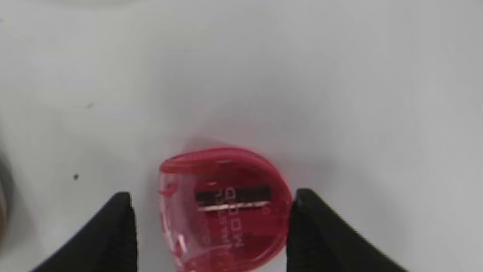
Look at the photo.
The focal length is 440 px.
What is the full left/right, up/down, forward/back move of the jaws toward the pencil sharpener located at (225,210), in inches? 0.2 inches right, then 0.2 inches down, then 0.2 inches forward
